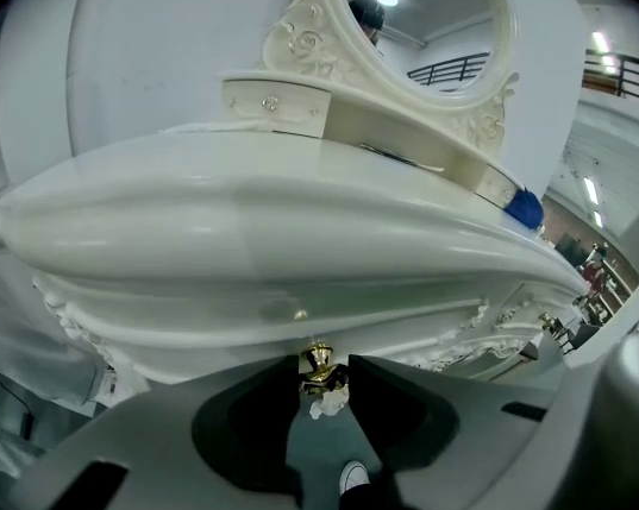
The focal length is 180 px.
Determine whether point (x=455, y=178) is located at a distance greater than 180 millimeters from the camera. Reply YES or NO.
YES
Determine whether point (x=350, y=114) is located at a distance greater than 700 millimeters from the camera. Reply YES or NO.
NO
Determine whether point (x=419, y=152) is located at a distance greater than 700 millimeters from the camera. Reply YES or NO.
NO
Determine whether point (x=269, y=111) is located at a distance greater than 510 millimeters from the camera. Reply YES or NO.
NO
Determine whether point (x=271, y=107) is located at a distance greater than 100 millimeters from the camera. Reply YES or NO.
YES
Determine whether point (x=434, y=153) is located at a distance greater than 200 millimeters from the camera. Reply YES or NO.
YES
